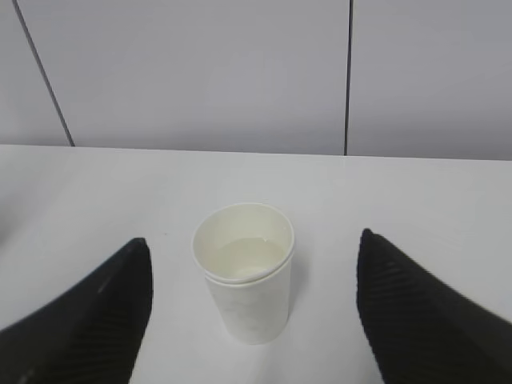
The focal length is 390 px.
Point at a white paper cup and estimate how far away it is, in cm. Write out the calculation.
Position in the image: (242, 246)
Opposite edges: (243, 204), (243, 342)
Size in pixels = 342 - 204 = 138 px
True size: about 10.4 cm
Depth = focal length * true size / size in pixels = 390 * 10.4 / 138 = 29.4 cm
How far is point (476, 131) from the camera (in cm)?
49.8
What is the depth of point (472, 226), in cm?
37.8
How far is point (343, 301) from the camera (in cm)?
32.5
